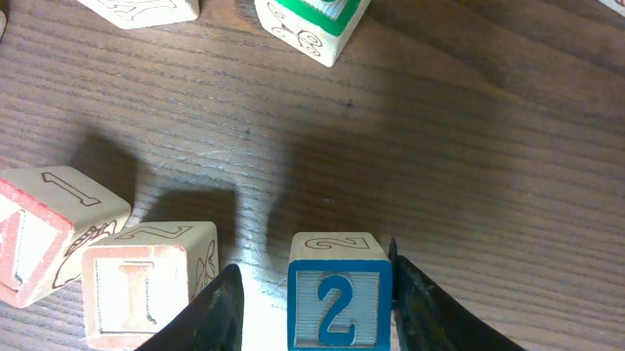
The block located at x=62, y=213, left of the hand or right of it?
For the block located at x=62, y=213, it's left.
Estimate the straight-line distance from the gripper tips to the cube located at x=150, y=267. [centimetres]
4.6 centimeters, roughly.
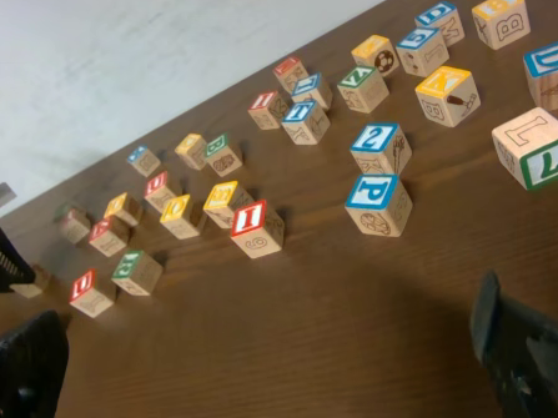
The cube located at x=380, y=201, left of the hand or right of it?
For the cube located at x=380, y=201, it's right.
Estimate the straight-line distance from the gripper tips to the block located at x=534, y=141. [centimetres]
20.8 centimeters, roughly.
